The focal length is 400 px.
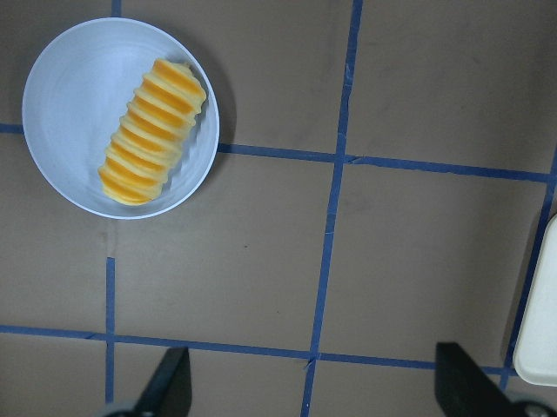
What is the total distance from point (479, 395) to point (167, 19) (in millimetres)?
427

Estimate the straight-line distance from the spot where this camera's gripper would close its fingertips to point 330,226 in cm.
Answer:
30.4

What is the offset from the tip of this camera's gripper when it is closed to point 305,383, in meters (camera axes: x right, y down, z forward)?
(0.019, 0.160, 0.341)

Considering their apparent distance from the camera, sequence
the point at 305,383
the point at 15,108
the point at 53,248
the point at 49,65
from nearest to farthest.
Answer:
the point at 49,65 → the point at 15,108 → the point at 53,248 → the point at 305,383

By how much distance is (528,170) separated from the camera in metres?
0.444

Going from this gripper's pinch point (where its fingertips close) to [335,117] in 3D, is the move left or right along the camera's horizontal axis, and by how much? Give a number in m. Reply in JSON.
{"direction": "right", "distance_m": 0.047}

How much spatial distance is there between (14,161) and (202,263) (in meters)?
0.237

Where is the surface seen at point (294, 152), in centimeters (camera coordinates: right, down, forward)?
(1.6, -6.1, 44.1)

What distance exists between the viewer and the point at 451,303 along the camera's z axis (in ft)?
1.567

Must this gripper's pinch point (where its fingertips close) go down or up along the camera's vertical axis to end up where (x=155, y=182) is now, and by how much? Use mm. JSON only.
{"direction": "up", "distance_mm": 85}

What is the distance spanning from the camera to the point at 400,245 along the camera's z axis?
1.518 feet

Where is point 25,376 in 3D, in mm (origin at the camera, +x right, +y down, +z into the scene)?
(-318, 210, 502)

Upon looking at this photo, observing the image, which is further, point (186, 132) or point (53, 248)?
point (53, 248)

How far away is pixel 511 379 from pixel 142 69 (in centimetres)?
56.4

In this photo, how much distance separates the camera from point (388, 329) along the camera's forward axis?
1.592 feet

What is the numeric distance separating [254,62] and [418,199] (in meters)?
0.232

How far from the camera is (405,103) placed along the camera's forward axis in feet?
1.409

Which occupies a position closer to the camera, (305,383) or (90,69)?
(90,69)

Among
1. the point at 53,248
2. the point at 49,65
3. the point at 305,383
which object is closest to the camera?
the point at 49,65

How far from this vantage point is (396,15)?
0.411 meters

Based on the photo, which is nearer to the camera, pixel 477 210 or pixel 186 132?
pixel 186 132

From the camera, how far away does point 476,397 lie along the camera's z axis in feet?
0.374

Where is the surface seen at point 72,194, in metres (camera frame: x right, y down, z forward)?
(-0.222, -0.015, 0.432)

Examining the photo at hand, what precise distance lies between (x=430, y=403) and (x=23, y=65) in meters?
0.614

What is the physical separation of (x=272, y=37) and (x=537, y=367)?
1.636ft

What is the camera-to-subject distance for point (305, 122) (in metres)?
0.434

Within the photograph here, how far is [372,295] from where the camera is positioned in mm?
476
